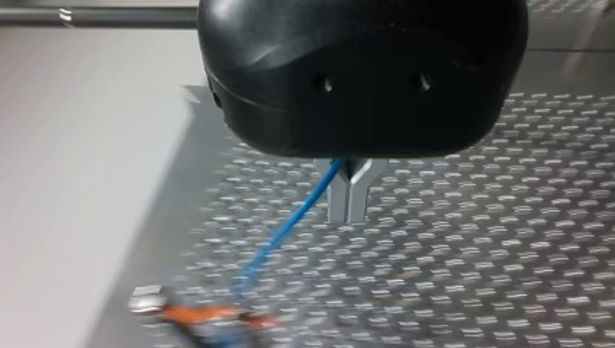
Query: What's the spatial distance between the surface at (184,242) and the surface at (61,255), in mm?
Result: 108 mm.
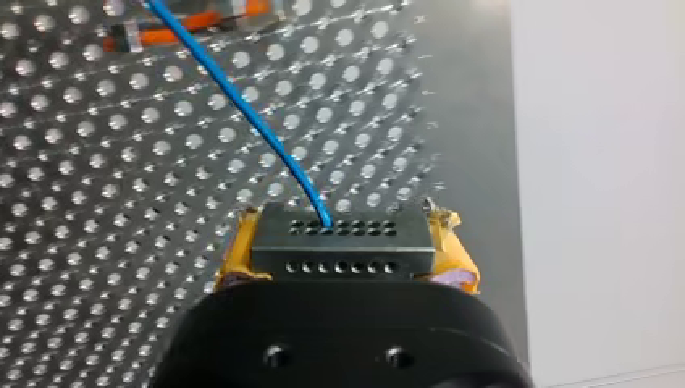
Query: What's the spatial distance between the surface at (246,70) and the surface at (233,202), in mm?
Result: 86 mm.
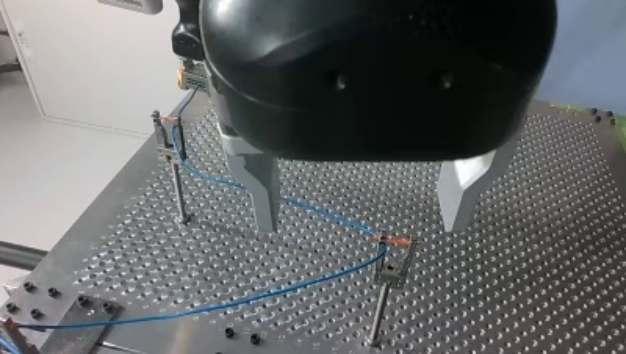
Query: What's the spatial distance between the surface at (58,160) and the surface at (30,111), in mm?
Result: 386 mm.
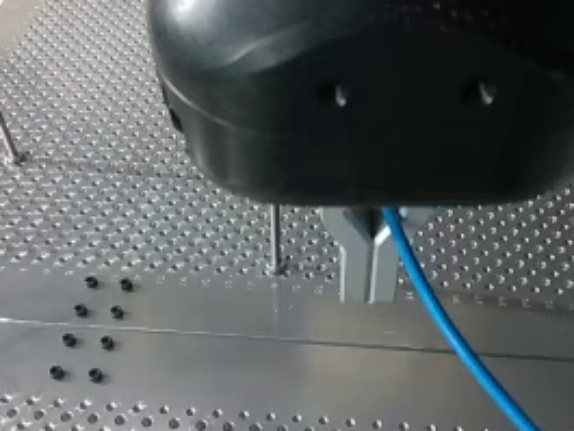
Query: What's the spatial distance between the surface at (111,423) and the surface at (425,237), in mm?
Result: 320 mm.
